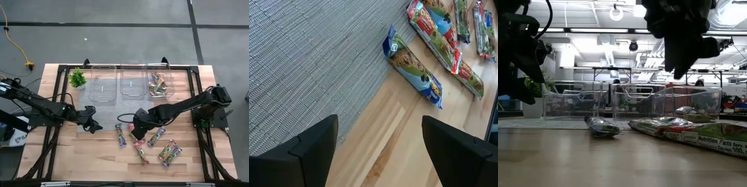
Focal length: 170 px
Say whether the arm needs to shift left or right to align with the blue-ended bar located at (413, 67).

right

Along the approach axis, how far is the blue-ended bar located at (413, 67) ahead of the jaws, in m? Number only.

0.103

vertical offset, wrist-cam image, gripper line to the blue-ended bar located at (413, 67)
(Unit: m)

up: 0.017

